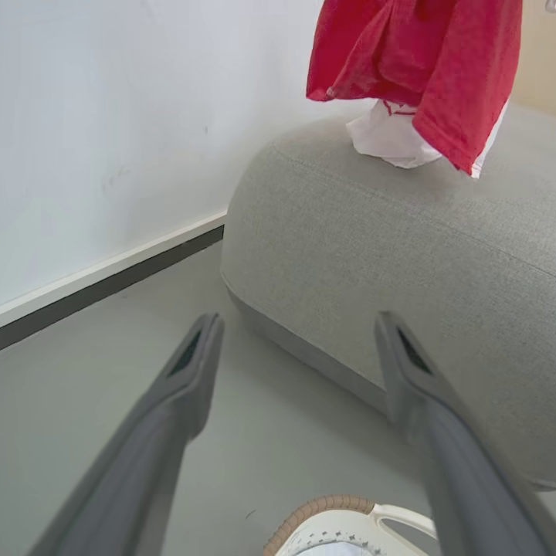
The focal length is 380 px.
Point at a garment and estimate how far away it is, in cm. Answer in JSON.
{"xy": [418, 62], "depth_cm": 35.7}
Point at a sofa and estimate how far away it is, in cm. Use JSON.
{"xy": [450, 270], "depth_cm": 38.5}
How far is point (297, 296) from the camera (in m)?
0.488
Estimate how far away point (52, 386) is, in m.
0.499
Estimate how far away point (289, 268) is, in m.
0.478
